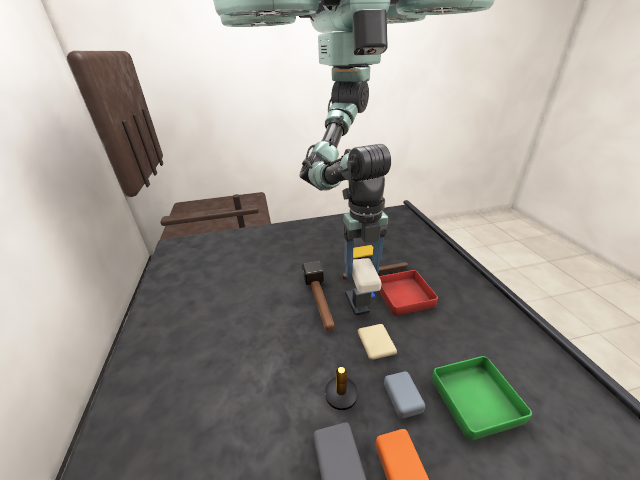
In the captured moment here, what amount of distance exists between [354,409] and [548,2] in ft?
9.275

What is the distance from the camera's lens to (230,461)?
1.728 feet

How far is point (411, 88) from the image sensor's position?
2.099 m

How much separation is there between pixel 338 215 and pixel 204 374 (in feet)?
2.660

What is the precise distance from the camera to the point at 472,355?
688mm

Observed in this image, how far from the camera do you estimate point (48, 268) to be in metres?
1.232

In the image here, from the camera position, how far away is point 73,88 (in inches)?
63.85

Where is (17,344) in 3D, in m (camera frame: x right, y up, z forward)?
(-1.052, -0.363, 1.032)

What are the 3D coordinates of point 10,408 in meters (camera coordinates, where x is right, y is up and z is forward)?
(-1.011, -0.551, 0.969)

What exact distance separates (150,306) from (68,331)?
2.532 feet

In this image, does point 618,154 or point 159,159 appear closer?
point 159,159

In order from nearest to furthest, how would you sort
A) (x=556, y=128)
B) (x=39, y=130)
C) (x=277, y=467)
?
(x=277, y=467)
(x=39, y=130)
(x=556, y=128)

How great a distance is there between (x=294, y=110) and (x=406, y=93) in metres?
0.813

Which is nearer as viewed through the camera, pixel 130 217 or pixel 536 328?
pixel 536 328

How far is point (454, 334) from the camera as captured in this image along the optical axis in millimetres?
740

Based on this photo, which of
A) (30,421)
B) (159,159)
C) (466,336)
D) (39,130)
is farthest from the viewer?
(159,159)

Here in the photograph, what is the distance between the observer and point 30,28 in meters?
1.352

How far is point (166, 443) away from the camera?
0.554 metres

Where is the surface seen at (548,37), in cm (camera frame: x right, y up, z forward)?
(164.4, 145.7, 213.5)

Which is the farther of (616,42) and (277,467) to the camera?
(616,42)

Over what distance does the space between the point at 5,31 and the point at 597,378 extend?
7.383 ft

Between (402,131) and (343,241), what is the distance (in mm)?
1510

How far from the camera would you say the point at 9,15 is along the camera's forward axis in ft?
4.057
